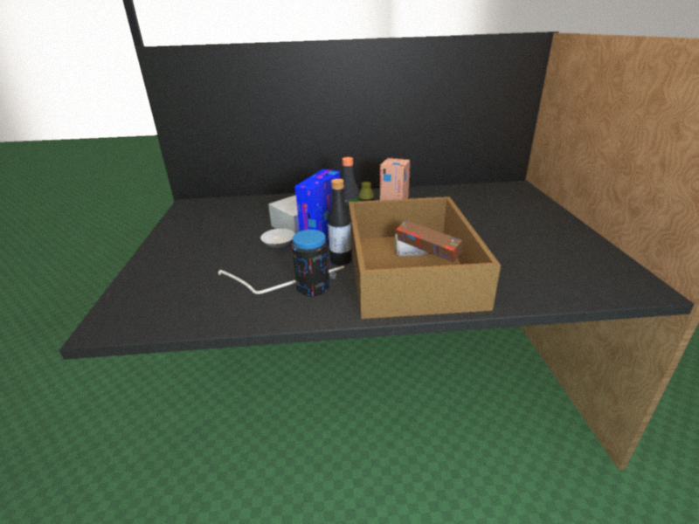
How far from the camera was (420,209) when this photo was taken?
4.025 ft

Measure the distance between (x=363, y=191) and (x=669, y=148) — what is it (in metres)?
0.813

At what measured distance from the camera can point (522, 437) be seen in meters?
1.338

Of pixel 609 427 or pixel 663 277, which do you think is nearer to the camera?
pixel 663 277

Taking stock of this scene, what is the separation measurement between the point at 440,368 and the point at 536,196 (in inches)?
29.15

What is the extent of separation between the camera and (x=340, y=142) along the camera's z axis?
1561 millimetres

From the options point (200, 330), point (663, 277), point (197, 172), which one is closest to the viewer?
point (200, 330)

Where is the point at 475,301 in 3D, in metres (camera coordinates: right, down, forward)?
(0.283, 0.089, 0.925)

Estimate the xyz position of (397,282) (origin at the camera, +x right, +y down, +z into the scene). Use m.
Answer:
(0.104, 0.044, 0.886)

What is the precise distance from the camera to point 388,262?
1136mm

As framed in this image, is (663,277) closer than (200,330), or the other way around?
(200,330)

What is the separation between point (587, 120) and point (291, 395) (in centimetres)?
134.7

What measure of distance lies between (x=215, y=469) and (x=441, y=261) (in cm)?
93.3

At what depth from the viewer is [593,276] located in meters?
1.051

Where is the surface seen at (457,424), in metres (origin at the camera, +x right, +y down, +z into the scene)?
(0.362, 0.546, 1.386)

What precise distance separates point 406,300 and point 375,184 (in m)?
0.841

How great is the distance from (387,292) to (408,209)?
0.406m

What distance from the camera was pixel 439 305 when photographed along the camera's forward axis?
92.4cm

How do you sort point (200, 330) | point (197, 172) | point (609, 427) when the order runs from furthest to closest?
1. point (197, 172)
2. point (609, 427)
3. point (200, 330)

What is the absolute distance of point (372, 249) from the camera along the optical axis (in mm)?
1203

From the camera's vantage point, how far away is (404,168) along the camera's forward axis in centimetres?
122.4

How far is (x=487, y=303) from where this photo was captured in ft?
3.051

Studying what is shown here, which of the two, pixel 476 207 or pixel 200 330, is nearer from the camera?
pixel 200 330
